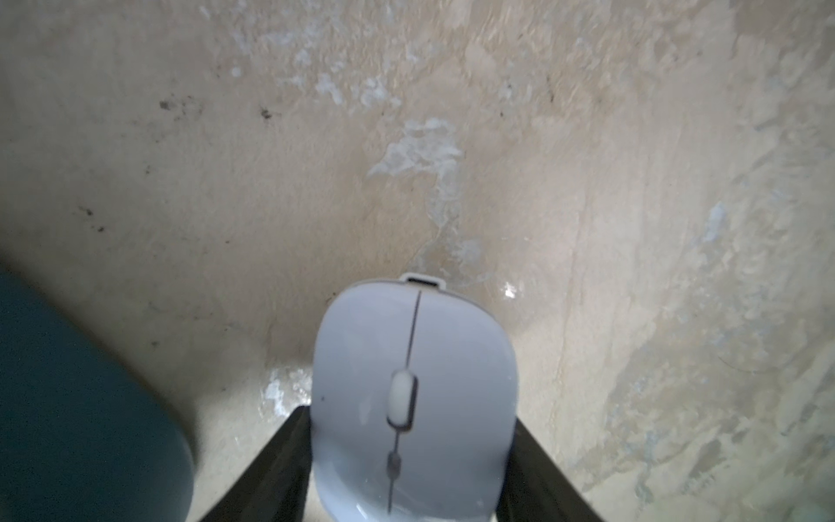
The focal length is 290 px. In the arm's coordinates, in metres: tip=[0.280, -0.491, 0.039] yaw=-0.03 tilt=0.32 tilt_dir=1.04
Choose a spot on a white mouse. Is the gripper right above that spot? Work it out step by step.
White mouse: at (415, 381)
Spot straight below the gripper: (404, 418)
Gap right in the image ≈ 0.000 m
Gap up in the image ≈ 0.023 m
Image right, in the arm's axes = (cos(yaw), sin(yaw)) = (cos(-0.03), sin(-0.03)) = (1.000, -0.030)
Image up, in the arm's axes = (-sin(yaw), cos(yaw)) = (0.030, 1.000)
Move = gap right × image right + gap up × image up = 0.000 × (1.000, -0.030) + 0.023 × (0.030, 1.000) = (0.001, 0.023) m
New position = tip + move = (0.280, -0.491) + (0.001, 0.023) = (0.281, -0.468) m
Length of the move = √(0.001² + 0.023²) = 0.023 m
Lined up (within 0.02 m)? 0.023 ≥ 0.02, so no
